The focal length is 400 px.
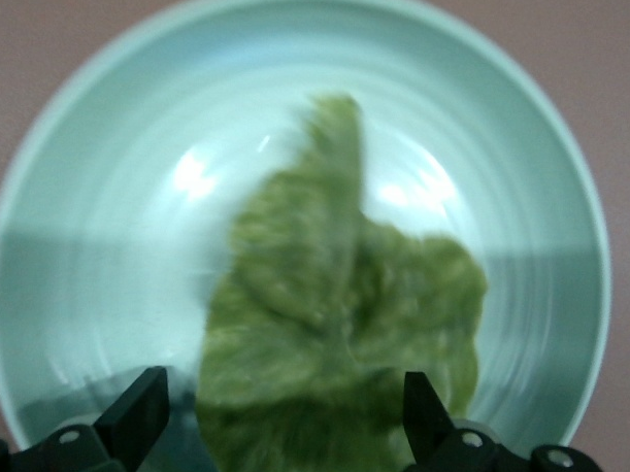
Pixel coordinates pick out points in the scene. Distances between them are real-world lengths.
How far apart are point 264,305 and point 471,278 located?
0.083m

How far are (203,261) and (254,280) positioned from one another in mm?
19

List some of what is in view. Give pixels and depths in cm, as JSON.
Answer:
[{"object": "leaf", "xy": [339, 348], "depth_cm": 14.4}, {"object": "plate", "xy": [72, 246], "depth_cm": 13.2}]

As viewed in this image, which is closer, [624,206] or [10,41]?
[10,41]

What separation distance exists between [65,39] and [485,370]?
20.3 cm

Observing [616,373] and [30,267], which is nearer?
[30,267]

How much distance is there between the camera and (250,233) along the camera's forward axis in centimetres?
14.5

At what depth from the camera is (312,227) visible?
14.5 cm

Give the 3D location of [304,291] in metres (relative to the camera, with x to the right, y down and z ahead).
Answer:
(-0.004, 0.020, 0.143)

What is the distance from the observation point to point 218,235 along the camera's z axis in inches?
5.67

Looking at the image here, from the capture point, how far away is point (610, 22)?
0.630ft

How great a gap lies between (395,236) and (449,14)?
101 millimetres

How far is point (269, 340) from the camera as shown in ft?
0.468

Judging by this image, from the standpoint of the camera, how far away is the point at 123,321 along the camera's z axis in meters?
0.137

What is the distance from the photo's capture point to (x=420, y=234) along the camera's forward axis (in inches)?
6.22

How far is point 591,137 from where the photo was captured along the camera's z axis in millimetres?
187

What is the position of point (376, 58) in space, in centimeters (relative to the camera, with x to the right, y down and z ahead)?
(2.4, -6.9, 15.6)

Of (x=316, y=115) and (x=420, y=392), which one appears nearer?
(x=420, y=392)
